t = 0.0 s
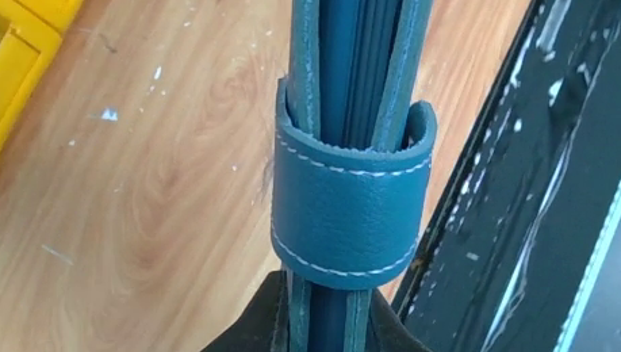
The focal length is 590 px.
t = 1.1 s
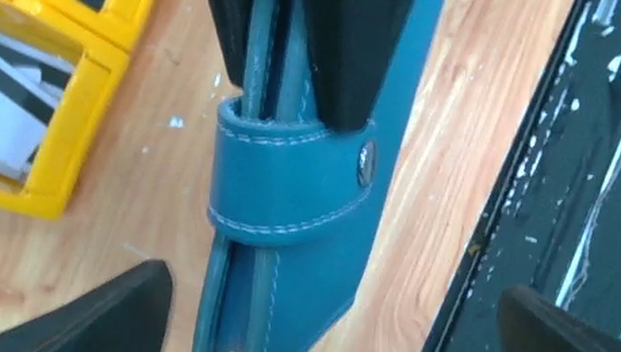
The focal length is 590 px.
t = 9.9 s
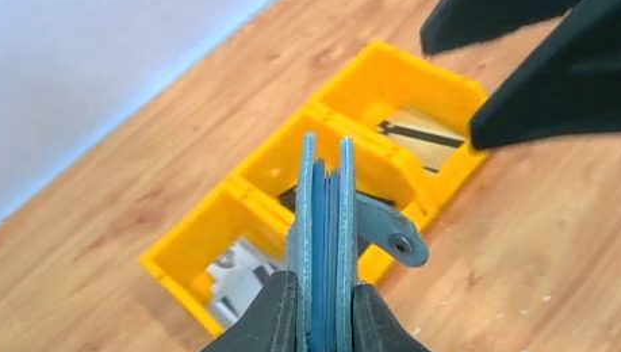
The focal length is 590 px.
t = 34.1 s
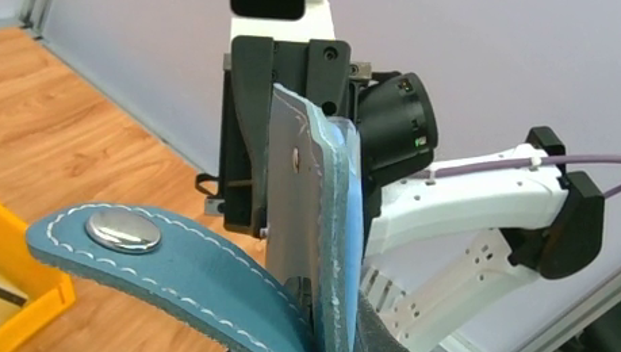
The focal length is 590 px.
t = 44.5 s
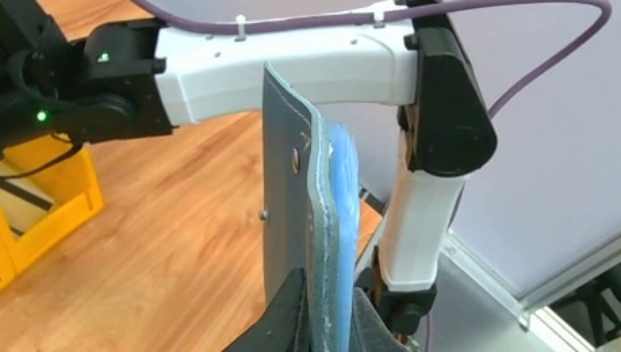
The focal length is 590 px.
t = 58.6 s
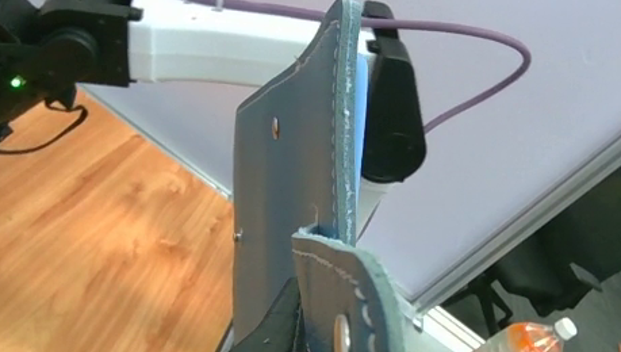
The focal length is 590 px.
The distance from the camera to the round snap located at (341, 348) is 84mm.
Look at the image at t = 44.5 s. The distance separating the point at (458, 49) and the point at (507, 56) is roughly 463mm.
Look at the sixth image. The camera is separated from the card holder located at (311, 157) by 132mm.
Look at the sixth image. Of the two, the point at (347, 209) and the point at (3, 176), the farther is the point at (3, 176).
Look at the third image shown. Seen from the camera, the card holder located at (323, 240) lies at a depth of 139mm.
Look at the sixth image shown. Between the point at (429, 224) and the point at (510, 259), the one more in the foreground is the point at (429, 224).
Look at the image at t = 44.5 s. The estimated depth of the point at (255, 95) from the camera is 417mm.
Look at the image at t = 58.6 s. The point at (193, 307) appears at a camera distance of 734mm.
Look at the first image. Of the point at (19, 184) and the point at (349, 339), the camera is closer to the point at (349, 339).
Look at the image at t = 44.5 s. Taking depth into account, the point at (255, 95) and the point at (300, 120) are 285mm apart.
